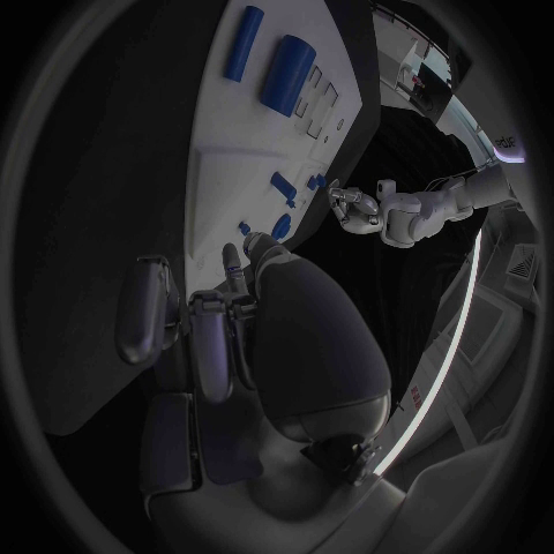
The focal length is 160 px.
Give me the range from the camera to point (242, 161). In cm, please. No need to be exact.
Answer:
14 cm
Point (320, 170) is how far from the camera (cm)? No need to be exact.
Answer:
32 cm
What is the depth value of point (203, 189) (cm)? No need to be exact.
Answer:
13 cm
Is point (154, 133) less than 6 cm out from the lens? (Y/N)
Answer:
N
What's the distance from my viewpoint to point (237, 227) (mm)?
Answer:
209 mm
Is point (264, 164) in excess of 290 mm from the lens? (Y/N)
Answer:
N
